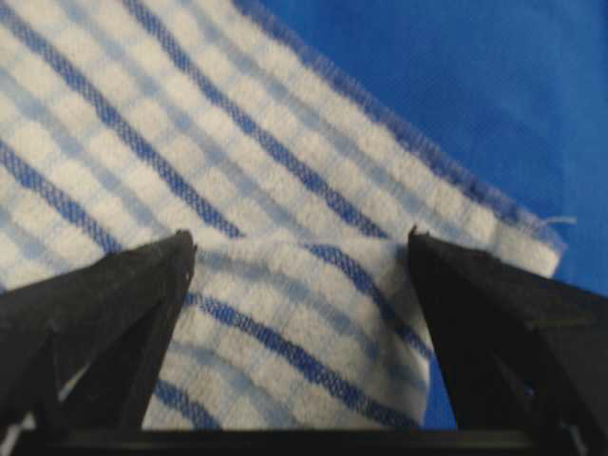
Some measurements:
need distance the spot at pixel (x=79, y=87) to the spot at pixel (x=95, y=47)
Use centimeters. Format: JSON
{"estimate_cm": 1.2}
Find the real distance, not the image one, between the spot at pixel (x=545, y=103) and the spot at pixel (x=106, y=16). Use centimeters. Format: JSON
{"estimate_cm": 13.3}
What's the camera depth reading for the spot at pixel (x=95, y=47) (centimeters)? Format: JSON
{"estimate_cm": 17.0}
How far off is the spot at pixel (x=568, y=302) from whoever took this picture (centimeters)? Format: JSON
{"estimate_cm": 10.3}
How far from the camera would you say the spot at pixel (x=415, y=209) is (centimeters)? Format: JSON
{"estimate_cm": 16.8}
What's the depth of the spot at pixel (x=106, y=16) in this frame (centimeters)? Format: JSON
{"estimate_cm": 17.0}
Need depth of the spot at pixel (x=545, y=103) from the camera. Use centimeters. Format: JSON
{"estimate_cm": 18.4}
